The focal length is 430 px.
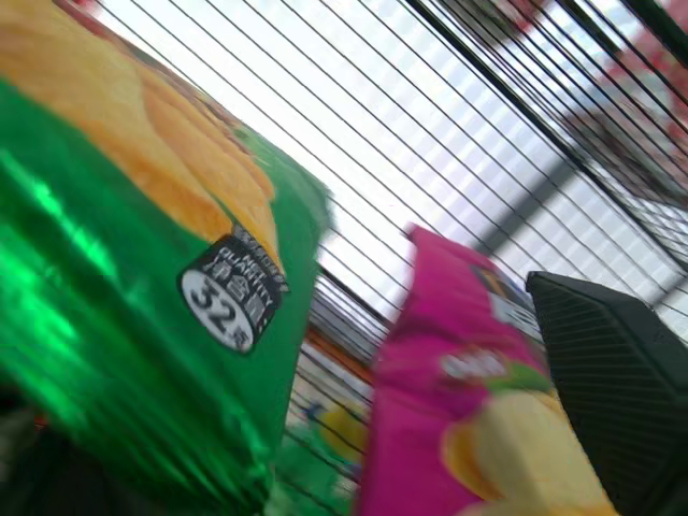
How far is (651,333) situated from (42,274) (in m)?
0.10

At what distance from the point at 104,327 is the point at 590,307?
85 millimetres

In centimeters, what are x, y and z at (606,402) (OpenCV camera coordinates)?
(4.6, 2.5, 7.3)

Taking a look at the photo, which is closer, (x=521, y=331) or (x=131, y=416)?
(x=131, y=416)

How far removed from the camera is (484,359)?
0.17 m

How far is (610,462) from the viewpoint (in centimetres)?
7.2

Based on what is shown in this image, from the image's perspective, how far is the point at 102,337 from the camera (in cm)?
6.7

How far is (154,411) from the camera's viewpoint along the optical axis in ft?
0.23

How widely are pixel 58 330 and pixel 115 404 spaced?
0.58 inches

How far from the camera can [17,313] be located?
0.211ft

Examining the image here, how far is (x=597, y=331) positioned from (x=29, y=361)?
3.73 inches

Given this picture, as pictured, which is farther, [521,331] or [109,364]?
[521,331]

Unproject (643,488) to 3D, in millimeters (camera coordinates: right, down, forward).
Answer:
(47, 36, 65)

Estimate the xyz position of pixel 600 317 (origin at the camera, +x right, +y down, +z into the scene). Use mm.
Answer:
(47, 11, 75)

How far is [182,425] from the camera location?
0.231ft

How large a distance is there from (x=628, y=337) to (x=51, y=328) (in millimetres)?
92

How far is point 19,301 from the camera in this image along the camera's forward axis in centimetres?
6.5

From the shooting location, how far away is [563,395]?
86 millimetres

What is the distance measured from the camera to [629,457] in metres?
0.07

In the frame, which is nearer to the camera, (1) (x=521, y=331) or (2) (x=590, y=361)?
(2) (x=590, y=361)
